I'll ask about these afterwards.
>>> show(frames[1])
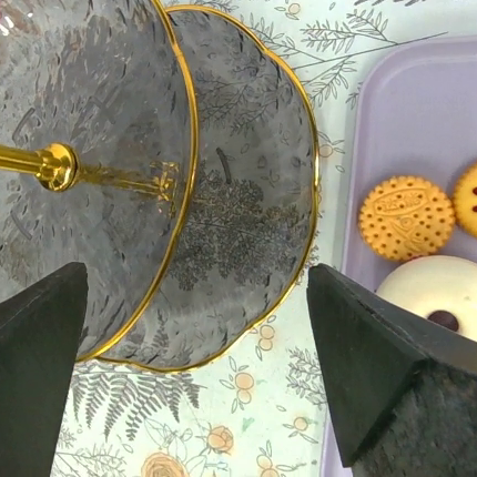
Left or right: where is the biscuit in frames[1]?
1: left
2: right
2

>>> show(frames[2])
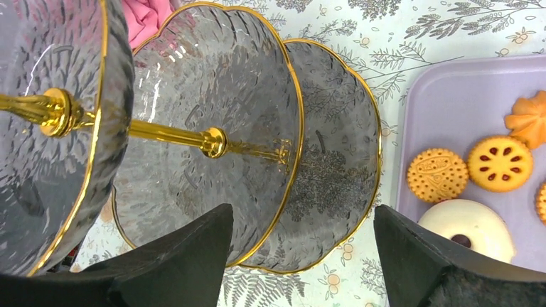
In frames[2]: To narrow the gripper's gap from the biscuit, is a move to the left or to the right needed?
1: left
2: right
2

